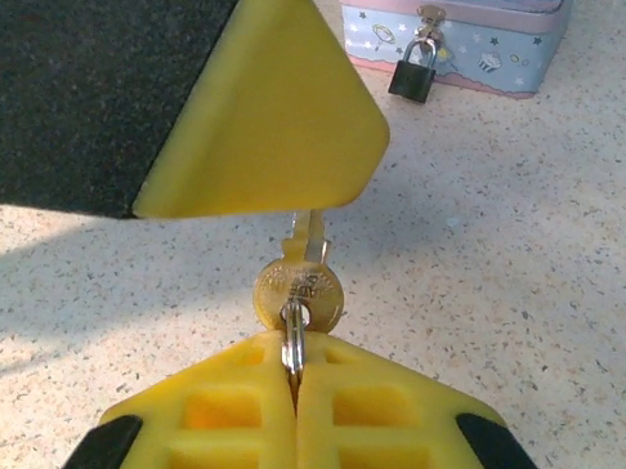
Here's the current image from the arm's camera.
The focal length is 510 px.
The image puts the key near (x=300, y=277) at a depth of 9.9 cm.
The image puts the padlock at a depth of 40.4 cm.
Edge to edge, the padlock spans 3.0 cm.
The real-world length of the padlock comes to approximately 5.1 cm.
